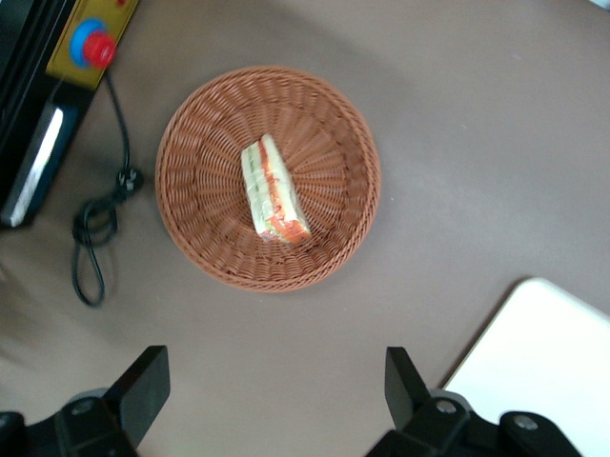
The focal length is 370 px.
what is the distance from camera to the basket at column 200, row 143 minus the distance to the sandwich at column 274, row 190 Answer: around 3.0 inches
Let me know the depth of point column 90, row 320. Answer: around 22.5 inches
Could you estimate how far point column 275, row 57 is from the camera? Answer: around 19.9 inches
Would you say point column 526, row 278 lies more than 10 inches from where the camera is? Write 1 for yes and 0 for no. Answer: 1
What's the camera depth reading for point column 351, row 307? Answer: around 22.1 inches
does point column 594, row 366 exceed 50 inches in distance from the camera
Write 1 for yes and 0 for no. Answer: 0
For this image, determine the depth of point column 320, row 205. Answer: around 20.4 inches
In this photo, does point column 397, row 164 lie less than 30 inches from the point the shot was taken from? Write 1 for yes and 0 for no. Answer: 1
